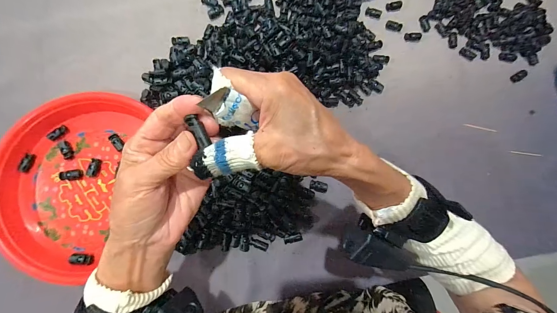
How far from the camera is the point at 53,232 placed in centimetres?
35.2

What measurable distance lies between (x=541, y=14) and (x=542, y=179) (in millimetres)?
320

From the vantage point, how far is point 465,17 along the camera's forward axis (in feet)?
1.472

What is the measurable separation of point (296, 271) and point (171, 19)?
1.482 ft

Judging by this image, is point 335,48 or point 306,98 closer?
point 306,98

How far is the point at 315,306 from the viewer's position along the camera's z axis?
1.106 feet

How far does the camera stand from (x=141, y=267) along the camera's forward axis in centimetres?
20.3

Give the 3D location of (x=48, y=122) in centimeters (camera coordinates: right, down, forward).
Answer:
(-33.6, -5.0, 36.5)

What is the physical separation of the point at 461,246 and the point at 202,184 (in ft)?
0.785

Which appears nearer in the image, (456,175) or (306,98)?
(306,98)

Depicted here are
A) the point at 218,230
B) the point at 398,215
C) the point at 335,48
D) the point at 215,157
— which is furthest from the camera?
the point at 335,48

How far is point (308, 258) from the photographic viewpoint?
0.376 m

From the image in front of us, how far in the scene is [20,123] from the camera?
1.143 ft

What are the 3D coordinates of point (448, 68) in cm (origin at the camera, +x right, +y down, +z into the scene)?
(30.2, -15.6, 44.3)

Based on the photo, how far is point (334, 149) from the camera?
173mm

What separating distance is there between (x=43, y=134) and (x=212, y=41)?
28.8cm

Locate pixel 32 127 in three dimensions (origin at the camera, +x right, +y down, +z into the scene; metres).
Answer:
(-0.350, -0.041, 0.355)

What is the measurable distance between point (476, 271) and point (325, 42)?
349 millimetres

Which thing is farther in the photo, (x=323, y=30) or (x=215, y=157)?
(x=323, y=30)

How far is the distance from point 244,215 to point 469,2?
0.543 meters

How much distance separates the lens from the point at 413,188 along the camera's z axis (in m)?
0.202

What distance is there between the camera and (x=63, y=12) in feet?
1.365

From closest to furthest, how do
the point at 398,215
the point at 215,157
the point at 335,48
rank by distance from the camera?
the point at 215,157 → the point at 398,215 → the point at 335,48
